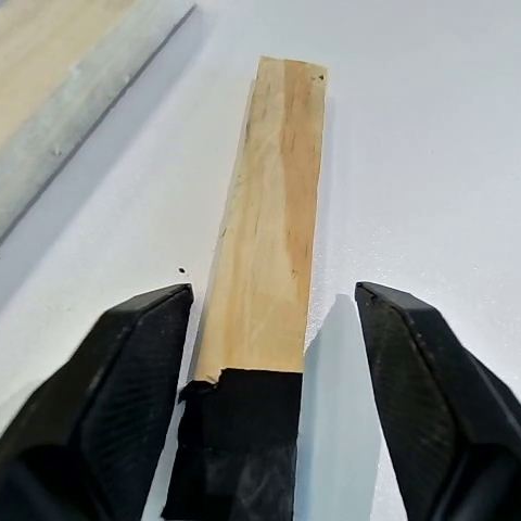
- camera depth of the board at [254, 326] (millimeters): 88
- the board at [254, 326] grasp width (millimeters): 29
